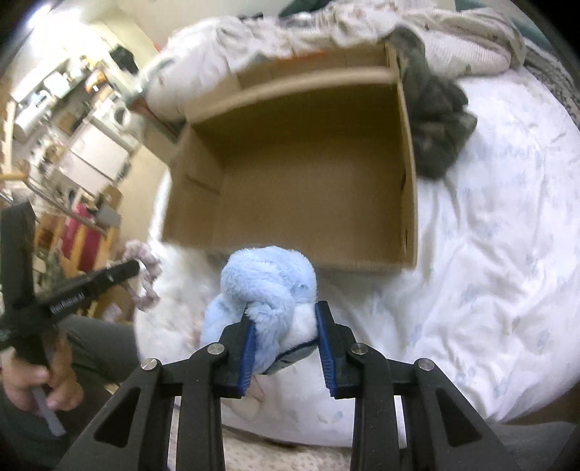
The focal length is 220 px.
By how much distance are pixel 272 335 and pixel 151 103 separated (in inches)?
25.67

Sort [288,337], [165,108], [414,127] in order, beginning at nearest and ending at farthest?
[288,337] → [414,127] → [165,108]

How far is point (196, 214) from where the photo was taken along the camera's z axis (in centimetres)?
32.5

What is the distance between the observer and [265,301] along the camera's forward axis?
0.11m

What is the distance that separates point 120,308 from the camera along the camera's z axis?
3.199ft

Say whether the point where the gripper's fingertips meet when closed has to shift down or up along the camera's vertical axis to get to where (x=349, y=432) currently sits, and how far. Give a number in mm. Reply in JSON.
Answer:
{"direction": "down", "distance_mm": 161}

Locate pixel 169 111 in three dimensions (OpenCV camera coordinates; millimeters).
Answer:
(-314, -370, 441)

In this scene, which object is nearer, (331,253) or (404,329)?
(404,329)

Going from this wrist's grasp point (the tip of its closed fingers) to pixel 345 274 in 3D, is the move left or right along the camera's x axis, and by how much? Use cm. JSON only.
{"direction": "right", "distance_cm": 6.2}

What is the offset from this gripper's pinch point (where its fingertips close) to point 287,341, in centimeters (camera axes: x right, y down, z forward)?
(-0.2, 0.9, -2.3)

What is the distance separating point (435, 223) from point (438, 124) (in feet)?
0.42

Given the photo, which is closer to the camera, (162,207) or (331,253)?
(331,253)

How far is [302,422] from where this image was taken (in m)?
0.20

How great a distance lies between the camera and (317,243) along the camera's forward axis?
268 mm

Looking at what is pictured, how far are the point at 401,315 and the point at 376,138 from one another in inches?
8.52

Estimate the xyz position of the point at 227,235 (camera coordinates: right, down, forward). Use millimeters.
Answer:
(-90, -23, 324)

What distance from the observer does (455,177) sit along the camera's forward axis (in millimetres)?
223

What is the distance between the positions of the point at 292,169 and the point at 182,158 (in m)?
0.17

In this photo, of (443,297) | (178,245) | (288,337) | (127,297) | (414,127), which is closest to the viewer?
(288,337)

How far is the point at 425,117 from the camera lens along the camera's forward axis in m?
0.21

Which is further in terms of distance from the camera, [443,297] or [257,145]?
[257,145]

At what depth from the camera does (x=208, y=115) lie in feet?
0.80

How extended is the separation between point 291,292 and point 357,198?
183mm

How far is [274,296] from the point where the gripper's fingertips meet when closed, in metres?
0.03

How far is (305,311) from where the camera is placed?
4.48 inches

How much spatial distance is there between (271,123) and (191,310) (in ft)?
0.94

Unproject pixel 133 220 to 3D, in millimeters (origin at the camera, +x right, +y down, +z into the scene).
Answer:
(-1214, -245, 1435)
